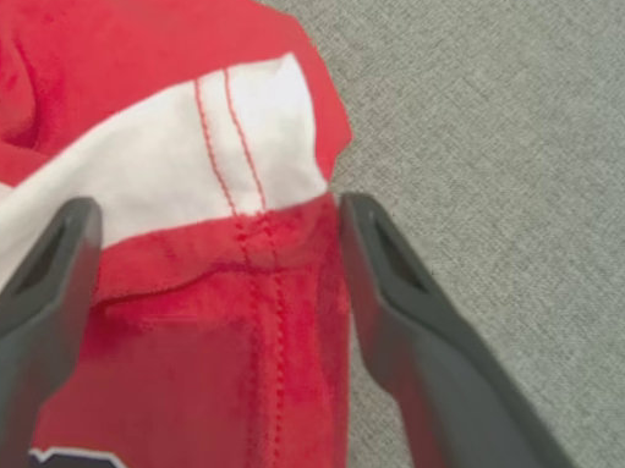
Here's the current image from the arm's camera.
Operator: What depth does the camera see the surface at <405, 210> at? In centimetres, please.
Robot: 18.4 centimetres
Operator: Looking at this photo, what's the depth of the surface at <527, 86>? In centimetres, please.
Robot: 20.6 centimetres
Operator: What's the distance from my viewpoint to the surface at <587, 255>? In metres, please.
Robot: 0.196 metres
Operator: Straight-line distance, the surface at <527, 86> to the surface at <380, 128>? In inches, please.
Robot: 2.1 inches
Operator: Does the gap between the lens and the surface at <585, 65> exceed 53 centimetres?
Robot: No
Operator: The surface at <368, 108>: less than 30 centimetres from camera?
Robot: Yes
